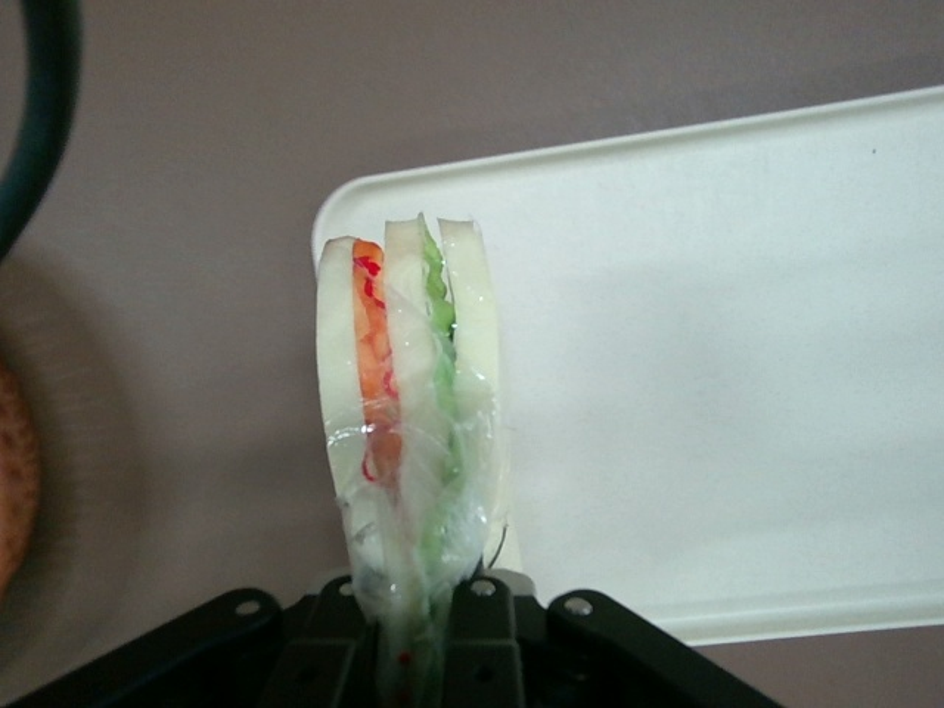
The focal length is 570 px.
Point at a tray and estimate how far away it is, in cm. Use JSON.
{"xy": [723, 288], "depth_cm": 28.9}
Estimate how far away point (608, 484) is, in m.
0.303
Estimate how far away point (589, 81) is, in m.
0.285
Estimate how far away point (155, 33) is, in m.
0.298
